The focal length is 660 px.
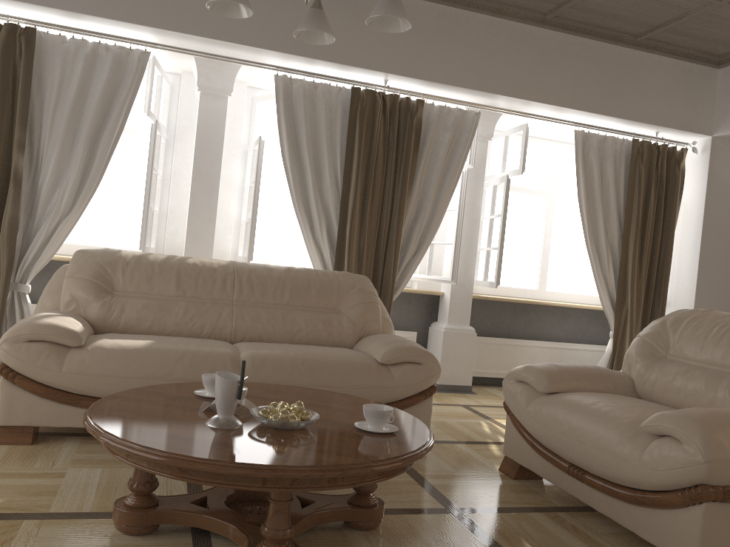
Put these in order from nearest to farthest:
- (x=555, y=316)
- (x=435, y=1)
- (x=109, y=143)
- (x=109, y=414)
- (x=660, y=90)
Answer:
(x=109, y=414) < (x=109, y=143) < (x=435, y=1) < (x=660, y=90) < (x=555, y=316)

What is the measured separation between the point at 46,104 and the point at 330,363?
2.49m

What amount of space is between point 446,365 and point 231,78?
276 centimetres

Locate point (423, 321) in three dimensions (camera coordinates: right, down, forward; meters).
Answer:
(0.51, 0.41, 5.69)

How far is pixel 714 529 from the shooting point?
209 cm

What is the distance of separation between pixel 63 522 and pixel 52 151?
2.71 metres

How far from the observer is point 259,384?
2786mm

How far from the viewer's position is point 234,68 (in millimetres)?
4728

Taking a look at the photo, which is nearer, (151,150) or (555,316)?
(151,150)

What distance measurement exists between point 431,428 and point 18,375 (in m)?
2.29

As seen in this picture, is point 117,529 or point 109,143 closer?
point 117,529

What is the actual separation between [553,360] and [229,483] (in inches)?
185

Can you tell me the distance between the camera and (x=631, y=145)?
5.39 meters

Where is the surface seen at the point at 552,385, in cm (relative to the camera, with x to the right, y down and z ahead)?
(85, 51, 298)

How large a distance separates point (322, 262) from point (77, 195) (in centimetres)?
167

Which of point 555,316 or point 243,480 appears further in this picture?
point 555,316

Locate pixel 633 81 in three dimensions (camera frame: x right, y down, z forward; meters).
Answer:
(2.11, -1.51, 5.16)

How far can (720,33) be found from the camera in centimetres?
480

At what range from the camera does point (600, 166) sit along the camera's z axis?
17.4 ft

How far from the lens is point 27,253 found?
13.4 ft

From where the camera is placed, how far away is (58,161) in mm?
4124

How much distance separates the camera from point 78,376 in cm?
292

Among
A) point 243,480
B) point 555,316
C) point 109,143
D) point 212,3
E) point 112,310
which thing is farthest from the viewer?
point 555,316
